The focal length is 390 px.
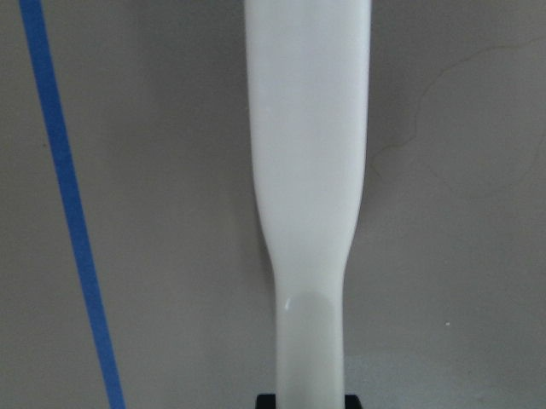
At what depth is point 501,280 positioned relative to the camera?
0.693ft

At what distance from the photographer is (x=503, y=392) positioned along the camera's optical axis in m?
0.234

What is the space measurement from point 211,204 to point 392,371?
5.72 inches

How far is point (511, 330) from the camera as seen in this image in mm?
220

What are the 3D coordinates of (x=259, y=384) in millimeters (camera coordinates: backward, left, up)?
(-238, 9, -110)

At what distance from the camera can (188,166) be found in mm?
196

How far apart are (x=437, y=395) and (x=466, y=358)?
0.031 m

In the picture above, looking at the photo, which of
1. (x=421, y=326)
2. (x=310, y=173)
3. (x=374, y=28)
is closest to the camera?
(x=310, y=173)

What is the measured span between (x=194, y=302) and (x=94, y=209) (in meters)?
0.074

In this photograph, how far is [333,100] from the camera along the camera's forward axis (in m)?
0.123

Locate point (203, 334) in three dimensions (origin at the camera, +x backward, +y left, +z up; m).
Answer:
(-0.228, 0.041, -0.076)

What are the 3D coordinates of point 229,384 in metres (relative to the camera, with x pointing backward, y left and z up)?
(-0.239, 0.027, -0.110)

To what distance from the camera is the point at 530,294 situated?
0.213 m

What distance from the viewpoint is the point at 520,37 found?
0.173 m

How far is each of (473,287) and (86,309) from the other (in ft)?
0.708

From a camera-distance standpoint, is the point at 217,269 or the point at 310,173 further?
the point at 217,269

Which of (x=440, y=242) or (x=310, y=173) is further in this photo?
(x=440, y=242)

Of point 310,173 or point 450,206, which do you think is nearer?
point 310,173

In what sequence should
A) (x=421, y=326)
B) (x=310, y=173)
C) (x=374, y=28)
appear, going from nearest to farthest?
(x=310, y=173), (x=374, y=28), (x=421, y=326)

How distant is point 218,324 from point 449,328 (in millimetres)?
130

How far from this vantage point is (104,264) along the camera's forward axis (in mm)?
216

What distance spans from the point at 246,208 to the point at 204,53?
0.077 metres

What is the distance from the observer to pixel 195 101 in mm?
186
